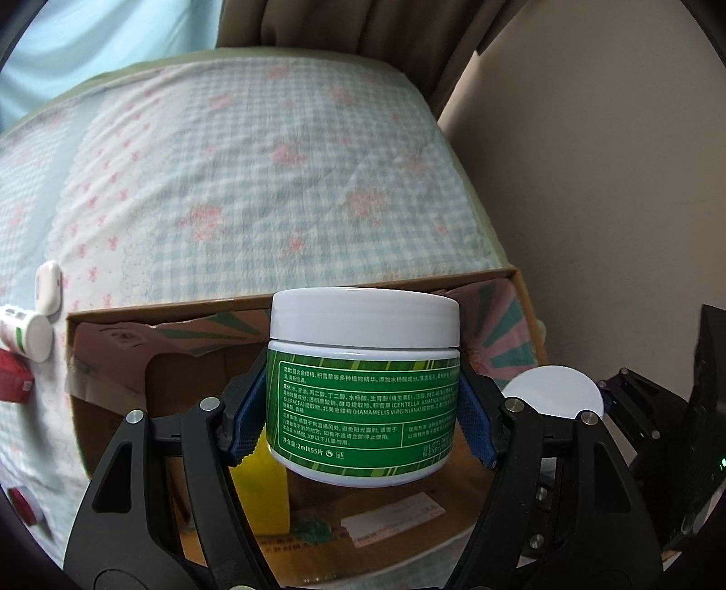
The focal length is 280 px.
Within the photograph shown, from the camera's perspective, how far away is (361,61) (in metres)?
0.433

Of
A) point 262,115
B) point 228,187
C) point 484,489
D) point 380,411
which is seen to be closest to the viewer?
point 380,411

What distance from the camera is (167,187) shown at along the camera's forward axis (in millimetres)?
238

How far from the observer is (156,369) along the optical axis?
0.582 ft

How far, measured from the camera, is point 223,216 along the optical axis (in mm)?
240

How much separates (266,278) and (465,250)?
0.674 ft

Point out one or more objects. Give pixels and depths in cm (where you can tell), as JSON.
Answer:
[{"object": "white bottle", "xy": [27, 336]}, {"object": "checked floral cover", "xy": [227, 182], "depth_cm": 25.6}, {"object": "dark green label", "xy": [363, 386], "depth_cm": 7.3}, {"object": "open cardboard box", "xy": [159, 318]}]

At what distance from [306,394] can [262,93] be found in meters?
0.412

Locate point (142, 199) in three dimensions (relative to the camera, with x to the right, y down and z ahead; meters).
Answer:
(-0.235, -0.089, 0.226)

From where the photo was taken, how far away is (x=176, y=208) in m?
0.232

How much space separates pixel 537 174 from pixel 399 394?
55.0cm

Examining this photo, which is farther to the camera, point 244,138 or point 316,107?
point 316,107

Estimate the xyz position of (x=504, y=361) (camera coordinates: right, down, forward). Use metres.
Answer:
(0.133, 0.074, 0.225)

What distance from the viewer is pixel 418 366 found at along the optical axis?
7.7 cm

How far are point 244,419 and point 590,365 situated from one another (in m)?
0.567

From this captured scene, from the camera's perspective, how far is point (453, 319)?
0.090 m

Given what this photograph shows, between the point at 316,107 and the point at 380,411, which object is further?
the point at 316,107

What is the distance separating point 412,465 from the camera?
0.072 meters
